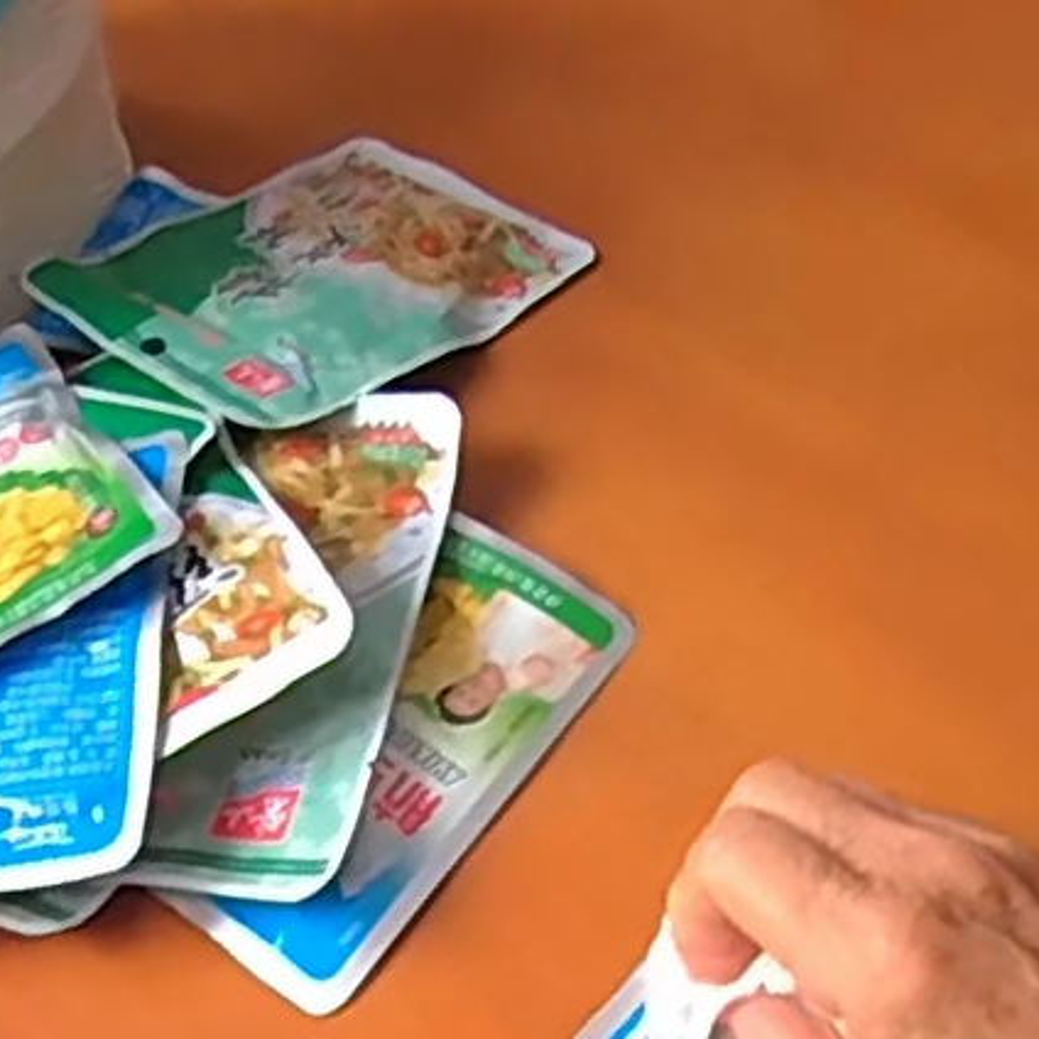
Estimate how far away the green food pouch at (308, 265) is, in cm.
47.9
